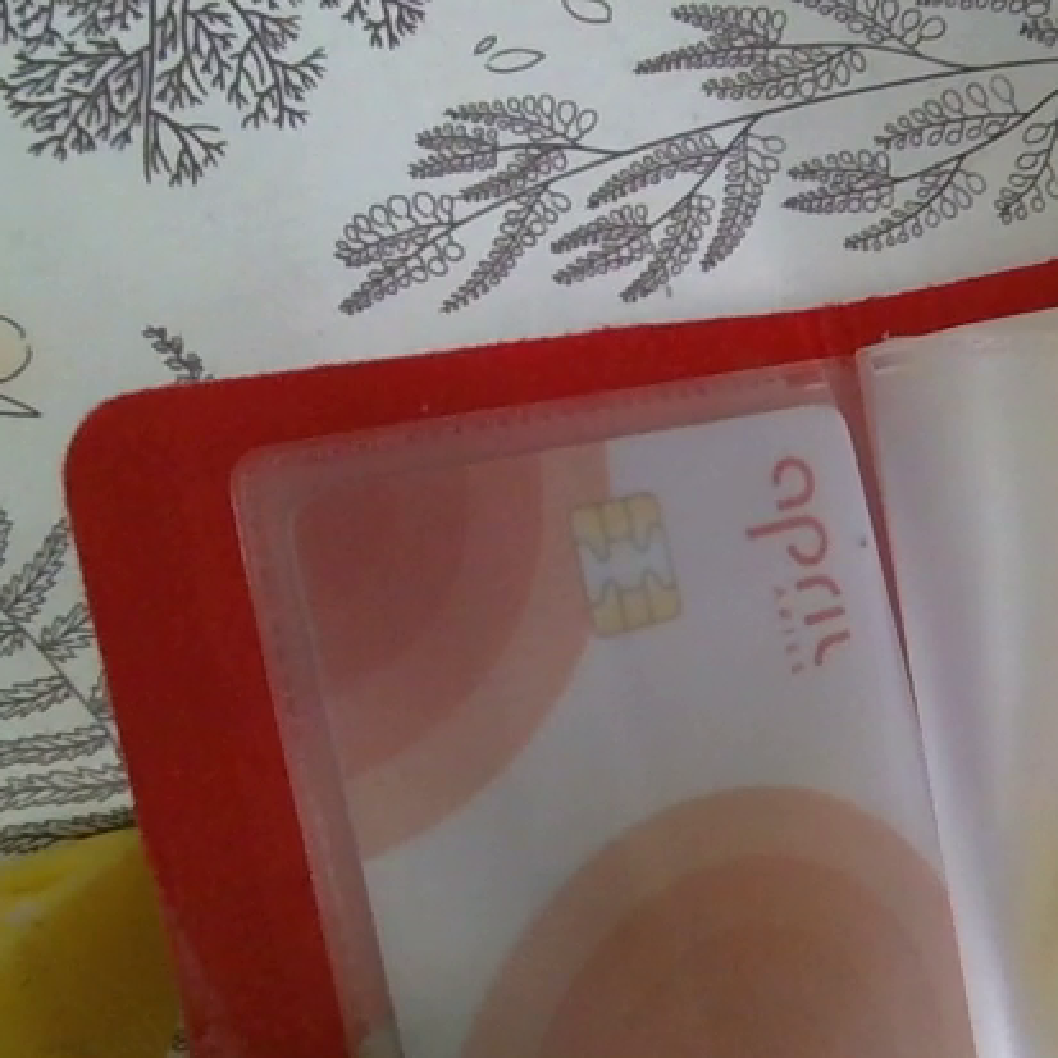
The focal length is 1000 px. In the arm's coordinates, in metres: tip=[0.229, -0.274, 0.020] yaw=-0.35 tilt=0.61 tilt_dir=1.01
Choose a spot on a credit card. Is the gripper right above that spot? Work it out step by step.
Credit card: at (636, 736)
Where the gripper would land: (637, 868)
Offset right in the picture ≈ 0.000 m
Offset up in the picture ≈ 0.012 m
Picture right, in the arm's axes = (cos(yaw), sin(yaw)) = (cos(-0.35), sin(-0.35)) = (0.939, -0.343)
Picture up, in the arm's axes = (-sin(yaw), cos(yaw)) = (0.343, 0.939)
Move = offset right × picture right + offset up × picture up = 0.000 × (0.939, -0.343) + 0.012 × (0.343, 0.939) = (0.004, 0.011) m
Goal = tip + move = (0.229, -0.274) + (0.004, 0.011) = (0.233, -0.263) m
Distance to move = √(0.004² + 0.011²) = 0.012 m
Lined up (within 0.02 m)? 0.012 < 0.02, so yes
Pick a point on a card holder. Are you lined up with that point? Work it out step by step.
Card holder: at (178, 659)
Where the gripper would land: (637, 868)
Offset right in the picture ≈ -0.040 m
Offset up in the picture ≈ 0.019 m
Picture right, in the arm's axes = (cos(yaw), sin(yaw)) = (cos(-0.35), sin(-0.35)) = (0.939, -0.343)
Picture up, in the arm's axes = (-sin(yaw), cos(yaw)) = (0.343, 0.939)
Move = offset right × picture right + offset up × picture up = -0.040 × (0.939, -0.343) + 0.019 × (0.343, 0.939) = (-0.031, 0.032) m
Goal = tip + move = (0.229, -0.274) + (-0.031, 0.032) = (0.198, -0.242) m
Distance to move = √((-0.031)² + 0.032²) = 0.045 m
Lined up (within 0.02 m)? 0.045 ≥ 0.02, so no
